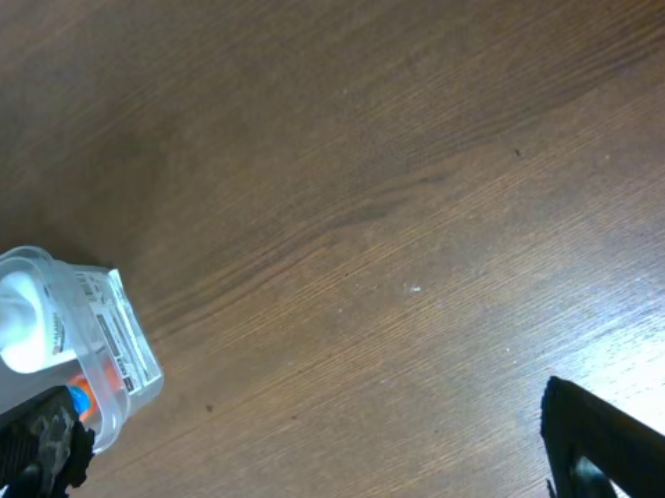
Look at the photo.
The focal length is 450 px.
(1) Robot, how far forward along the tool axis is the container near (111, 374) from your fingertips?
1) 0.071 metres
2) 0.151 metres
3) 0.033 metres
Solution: 2
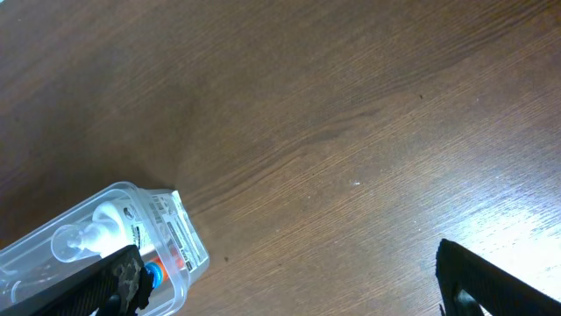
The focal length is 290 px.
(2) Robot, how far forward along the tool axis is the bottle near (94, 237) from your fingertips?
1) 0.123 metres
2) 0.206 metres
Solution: 1
